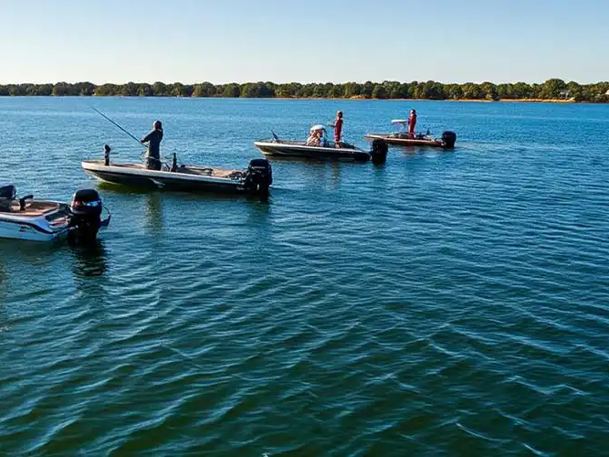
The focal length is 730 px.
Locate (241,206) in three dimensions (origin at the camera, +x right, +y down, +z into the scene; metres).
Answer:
(-2.20, -0.78, 25.24)

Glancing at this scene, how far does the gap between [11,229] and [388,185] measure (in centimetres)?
1737

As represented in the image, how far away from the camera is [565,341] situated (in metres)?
12.3

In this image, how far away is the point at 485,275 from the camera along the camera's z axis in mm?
16324

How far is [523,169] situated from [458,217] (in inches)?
668

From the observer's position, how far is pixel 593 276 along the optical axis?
16.5 meters

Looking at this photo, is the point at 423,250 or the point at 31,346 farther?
the point at 423,250

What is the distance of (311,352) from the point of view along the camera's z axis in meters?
11.5

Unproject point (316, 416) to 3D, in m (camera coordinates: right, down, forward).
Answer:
(0.15, 2.43, 9.41)

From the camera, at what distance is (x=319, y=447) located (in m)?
8.65

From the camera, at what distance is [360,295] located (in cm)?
1461

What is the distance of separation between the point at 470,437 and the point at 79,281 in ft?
30.8

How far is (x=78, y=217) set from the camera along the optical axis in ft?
59.0

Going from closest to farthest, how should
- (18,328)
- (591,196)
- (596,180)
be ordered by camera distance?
(18,328)
(591,196)
(596,180)

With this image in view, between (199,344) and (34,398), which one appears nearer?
(34,398)

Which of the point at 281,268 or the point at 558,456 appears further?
the point at 281,268

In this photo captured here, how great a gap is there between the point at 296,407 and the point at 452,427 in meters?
2.03

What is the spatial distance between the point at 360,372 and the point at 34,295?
23.4 feet

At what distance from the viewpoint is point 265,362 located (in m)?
11.1

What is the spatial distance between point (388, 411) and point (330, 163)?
3070cm

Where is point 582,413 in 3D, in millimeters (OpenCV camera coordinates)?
(3687, 2451, 9750)

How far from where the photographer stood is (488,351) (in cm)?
1177

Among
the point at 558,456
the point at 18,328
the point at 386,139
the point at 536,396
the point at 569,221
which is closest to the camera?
the point at 558,456
